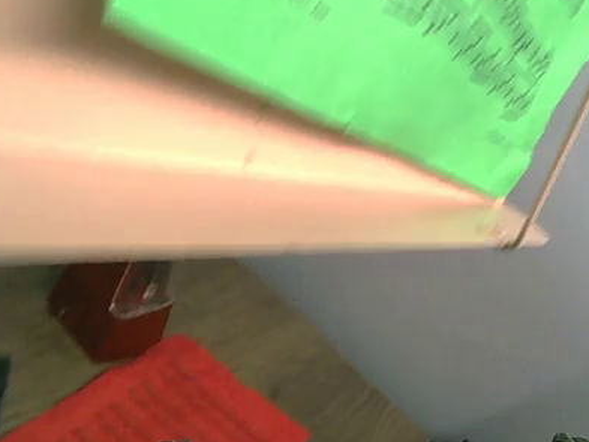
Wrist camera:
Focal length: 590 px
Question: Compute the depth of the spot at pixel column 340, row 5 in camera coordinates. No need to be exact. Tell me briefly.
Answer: 14 cm, roughly.

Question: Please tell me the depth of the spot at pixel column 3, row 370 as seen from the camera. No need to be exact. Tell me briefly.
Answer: About 23 cm from the camera.

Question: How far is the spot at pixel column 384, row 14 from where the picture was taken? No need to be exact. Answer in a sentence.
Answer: The depth is 15 cm.

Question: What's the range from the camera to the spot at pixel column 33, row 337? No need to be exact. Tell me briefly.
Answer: Maybe 64 cm.

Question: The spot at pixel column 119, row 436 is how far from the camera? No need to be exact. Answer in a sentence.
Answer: Its depth is about 59 cm.

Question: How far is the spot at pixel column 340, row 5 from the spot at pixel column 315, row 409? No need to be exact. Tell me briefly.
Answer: About 68 cm, straight-line.

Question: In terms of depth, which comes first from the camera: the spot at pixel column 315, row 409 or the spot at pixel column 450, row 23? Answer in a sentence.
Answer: Pretty sure it's the spot at pixel column 450, row 23.

